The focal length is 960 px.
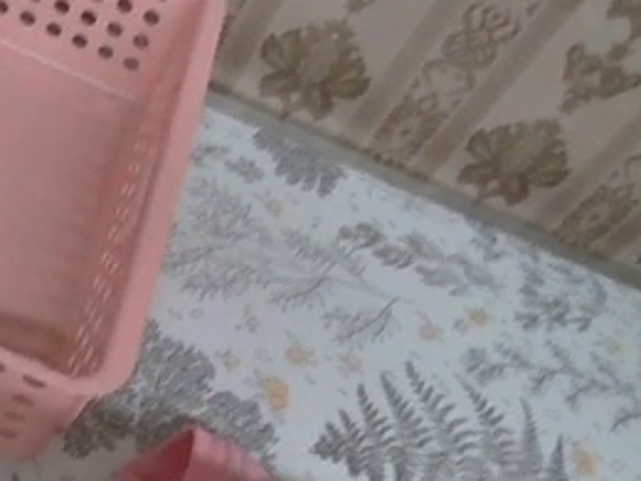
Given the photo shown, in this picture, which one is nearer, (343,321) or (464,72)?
(343,321)

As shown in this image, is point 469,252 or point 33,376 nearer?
point 33,376

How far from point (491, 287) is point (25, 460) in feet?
1.013

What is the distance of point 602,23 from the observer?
565 mm

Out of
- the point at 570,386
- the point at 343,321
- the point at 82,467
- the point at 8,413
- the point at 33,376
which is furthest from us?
the point at 570,386

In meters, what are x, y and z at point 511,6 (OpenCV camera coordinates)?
(0.099, -0.124, 0.559)

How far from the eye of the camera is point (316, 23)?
571mm

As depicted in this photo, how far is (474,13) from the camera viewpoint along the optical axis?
1.847ft

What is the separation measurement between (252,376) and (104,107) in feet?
0.560

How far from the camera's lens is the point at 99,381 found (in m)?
0.320

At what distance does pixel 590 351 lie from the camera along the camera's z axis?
59.3 centimetres

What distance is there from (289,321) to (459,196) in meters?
0.196

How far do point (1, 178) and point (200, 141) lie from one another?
125 mm

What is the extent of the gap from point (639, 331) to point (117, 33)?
1.194 ft

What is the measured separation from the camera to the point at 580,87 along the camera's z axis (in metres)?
0.595

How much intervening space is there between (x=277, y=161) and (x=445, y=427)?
0.178m

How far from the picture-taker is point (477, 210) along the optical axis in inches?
25.07

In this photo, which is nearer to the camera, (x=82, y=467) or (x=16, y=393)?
(x=16, y=393)

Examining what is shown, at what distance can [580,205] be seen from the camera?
65.7cm

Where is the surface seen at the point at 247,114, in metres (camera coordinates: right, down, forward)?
(-0.045, -0.074, 0.585)

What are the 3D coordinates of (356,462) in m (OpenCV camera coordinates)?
(0.017, 0.106, 0.458)

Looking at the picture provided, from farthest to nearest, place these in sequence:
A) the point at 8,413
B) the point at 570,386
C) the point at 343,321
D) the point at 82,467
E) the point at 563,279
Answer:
1. the point at 563,279
2. the point at 570,386
3. the point at 343,321
4. the point at 82,467
5. the point at 8,413

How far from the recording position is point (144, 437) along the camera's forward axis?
0.409m
